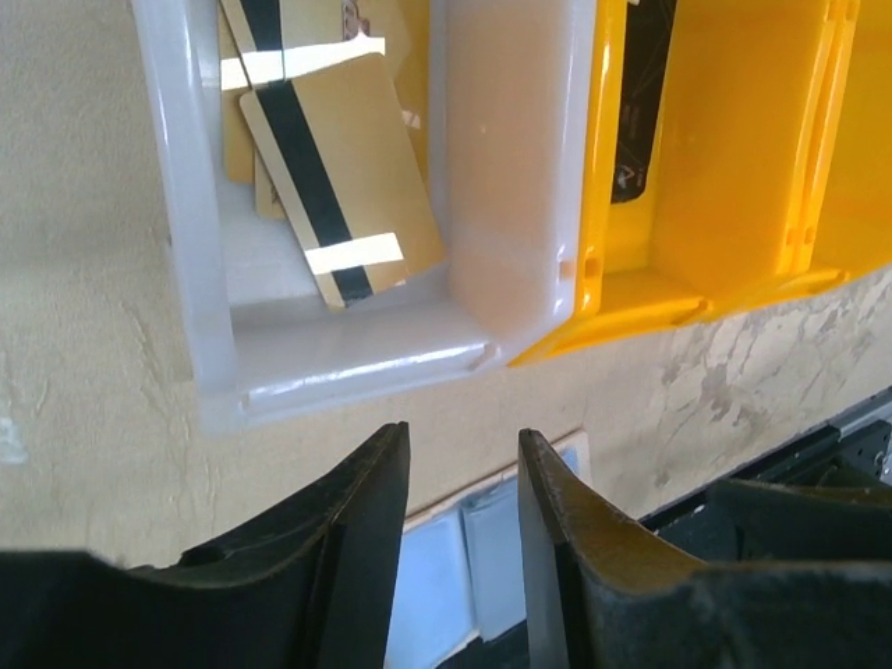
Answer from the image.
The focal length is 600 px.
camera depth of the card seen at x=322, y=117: 213 mm
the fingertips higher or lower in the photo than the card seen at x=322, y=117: lower
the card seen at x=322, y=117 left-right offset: 53 mm left
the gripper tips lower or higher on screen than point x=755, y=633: higher
